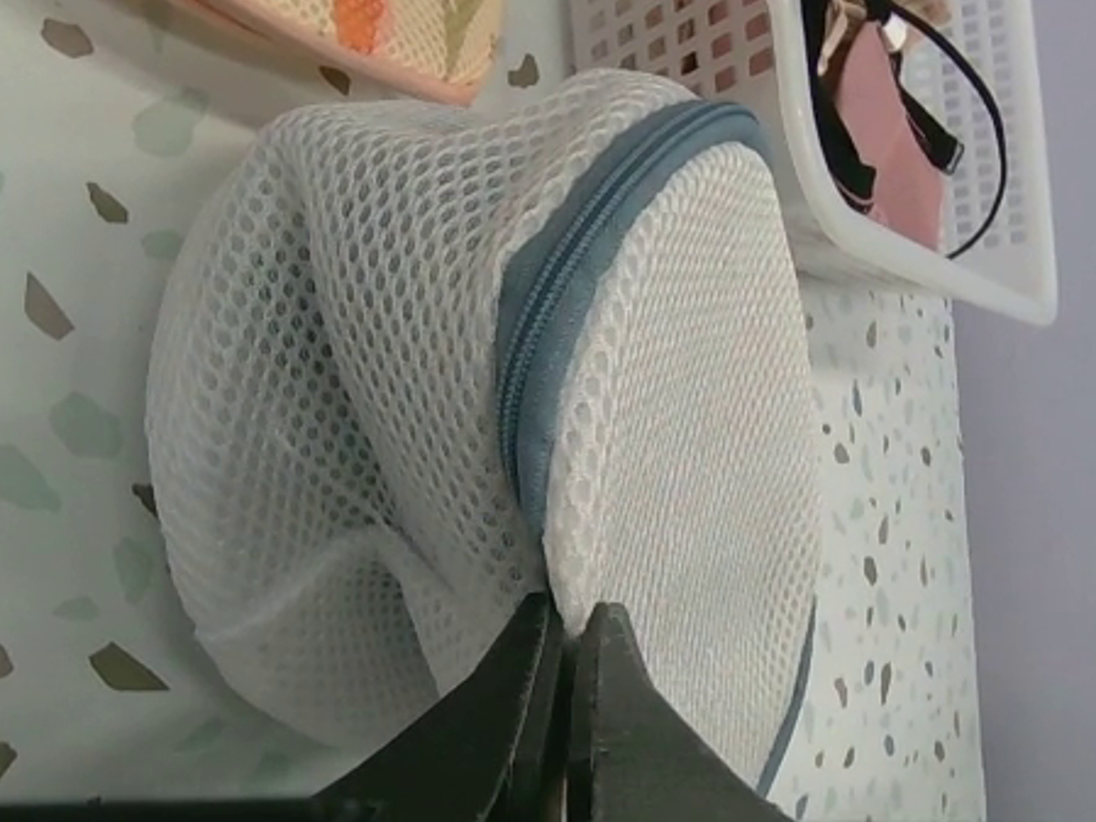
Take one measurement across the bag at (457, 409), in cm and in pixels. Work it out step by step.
True span ≈ 13.6 cm
Opposite edges: (149, 388), (811, 434)
Span in the image = √((811 - 149)² + (434 - 388)²) = 664 px
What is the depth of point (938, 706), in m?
0.633
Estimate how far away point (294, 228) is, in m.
0.155
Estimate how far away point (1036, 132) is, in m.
0.532
